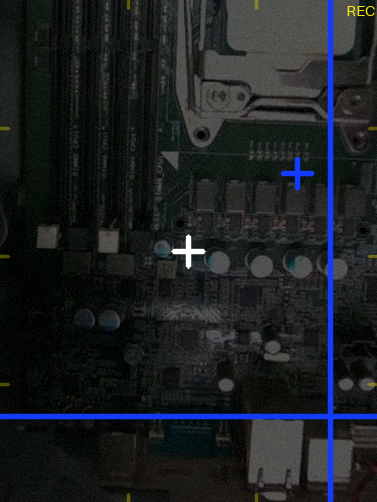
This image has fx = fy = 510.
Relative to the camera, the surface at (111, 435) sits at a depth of 16.7cm.
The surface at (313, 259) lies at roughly 18.2cm from the camera.
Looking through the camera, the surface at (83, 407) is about 19.1cm away.
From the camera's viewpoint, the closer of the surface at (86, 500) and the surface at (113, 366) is the surface at (86, 500).
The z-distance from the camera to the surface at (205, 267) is 18.2cm.
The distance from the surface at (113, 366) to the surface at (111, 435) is 2.8cm.
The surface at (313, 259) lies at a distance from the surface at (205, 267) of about 3.9cm.
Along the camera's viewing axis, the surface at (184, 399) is 19.2cm out.
